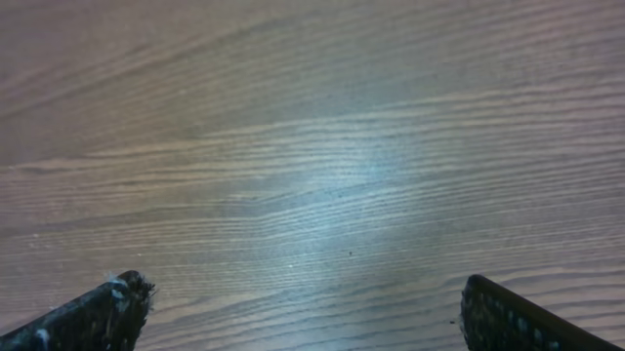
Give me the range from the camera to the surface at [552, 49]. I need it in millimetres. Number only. 293
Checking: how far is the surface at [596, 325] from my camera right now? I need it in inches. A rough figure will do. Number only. 10
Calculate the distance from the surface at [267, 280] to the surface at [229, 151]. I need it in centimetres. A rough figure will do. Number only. 13
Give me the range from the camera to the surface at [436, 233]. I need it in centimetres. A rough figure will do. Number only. 28
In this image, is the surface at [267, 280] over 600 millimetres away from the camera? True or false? False
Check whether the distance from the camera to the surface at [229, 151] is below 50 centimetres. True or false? True
